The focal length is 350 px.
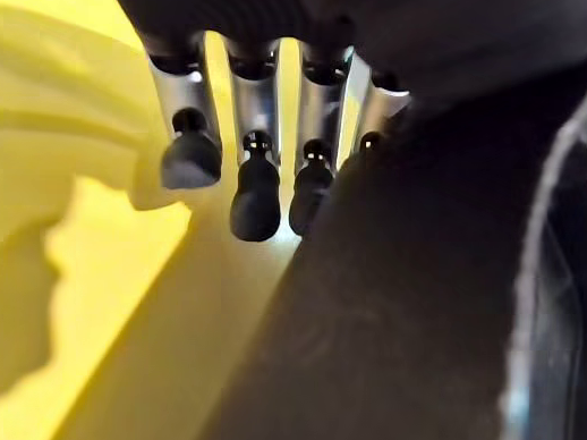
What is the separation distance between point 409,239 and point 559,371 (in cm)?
5.8

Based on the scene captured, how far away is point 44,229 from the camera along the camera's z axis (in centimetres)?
10.1

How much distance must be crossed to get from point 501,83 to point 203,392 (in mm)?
107

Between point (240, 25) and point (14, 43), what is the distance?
2.90 inches

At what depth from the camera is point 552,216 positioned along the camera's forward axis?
0.067 m

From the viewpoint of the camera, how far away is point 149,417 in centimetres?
9.9

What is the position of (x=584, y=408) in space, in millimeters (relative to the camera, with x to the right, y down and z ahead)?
(62, 40, 72)

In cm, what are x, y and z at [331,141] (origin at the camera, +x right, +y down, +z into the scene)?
(1.3, -2.6, 12.2)

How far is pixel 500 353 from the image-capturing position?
0.032 m

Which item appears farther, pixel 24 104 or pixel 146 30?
pixel 24 104

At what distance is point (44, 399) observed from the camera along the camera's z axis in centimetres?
8.9

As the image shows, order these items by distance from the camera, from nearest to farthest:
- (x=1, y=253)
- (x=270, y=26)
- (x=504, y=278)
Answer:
(x=504, y=278) < (x=270, y=26) < (x=1, y=253)

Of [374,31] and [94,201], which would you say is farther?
[94,201]

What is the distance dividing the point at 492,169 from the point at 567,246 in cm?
3.8

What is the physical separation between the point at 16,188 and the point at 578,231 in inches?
5.18

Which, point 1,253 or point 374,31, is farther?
point 1,253

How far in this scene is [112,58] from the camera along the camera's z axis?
11.6 centimetres

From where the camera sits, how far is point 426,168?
0.156 feet

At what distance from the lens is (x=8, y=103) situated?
103 mm

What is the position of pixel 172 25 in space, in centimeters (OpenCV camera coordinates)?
(-2.4, -3.8, 7.4)

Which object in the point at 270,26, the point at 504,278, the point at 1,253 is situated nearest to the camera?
the point at 504,278

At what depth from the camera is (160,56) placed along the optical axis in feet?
0.288

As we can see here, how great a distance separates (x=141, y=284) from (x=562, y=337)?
11.9cm
